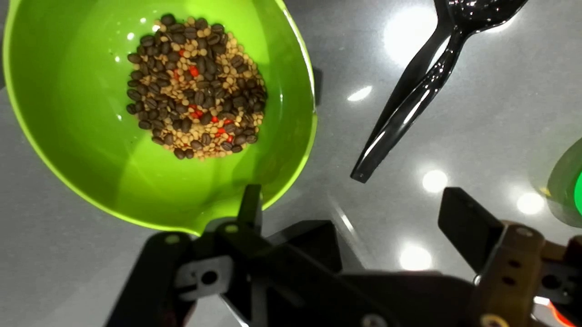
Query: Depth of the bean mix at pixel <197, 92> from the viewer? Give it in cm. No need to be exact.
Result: 27
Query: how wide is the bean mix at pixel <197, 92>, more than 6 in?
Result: nope
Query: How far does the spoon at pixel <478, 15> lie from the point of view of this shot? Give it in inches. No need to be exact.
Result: 10
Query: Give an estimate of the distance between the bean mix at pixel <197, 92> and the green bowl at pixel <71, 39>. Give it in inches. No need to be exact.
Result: 4
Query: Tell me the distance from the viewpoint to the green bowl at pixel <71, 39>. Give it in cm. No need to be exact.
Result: 23
